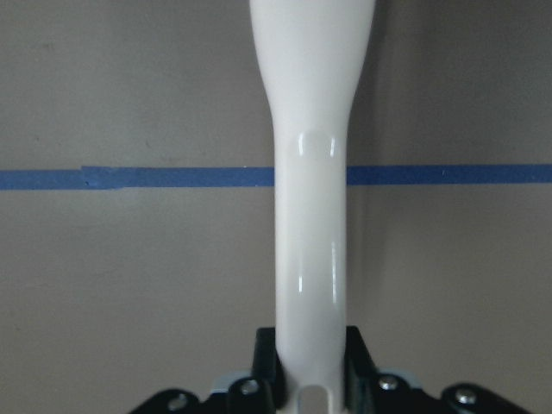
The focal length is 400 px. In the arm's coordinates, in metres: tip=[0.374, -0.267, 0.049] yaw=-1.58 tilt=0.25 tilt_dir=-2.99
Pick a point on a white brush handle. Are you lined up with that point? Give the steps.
White brush handle: pixel (311, 42)
Going straight down, the gripper lands at: (308, 354)
Error right in the image ≈ 0.000 m
Error up in the image ≈ 0.116 m
Image right, in the arm's axes = (cos(yaw), sin(yaw)) = (cos(-1.58), sin(-1.58)) = (-0.009, -1.000)
Image up, in the arm's axes = (-sin(yaw), cos(yaw)) = (1.000, -0.009)
Move = error right * image right + error up * image up = 0.000 * (-0.009, -1.000) + 0.116 * (1.000, -0.009) = (0.116, -0.001) m
Goal = tip + move = (0.374, -0.267) + (0.116, -0.001) = (0.490, -0.268) m
Distance to move = sqrt(0.116^2 + (-0.001)^2) = 0.116 m
Lined up (within 0.02 m)? 0.116 >= 0.02, so no
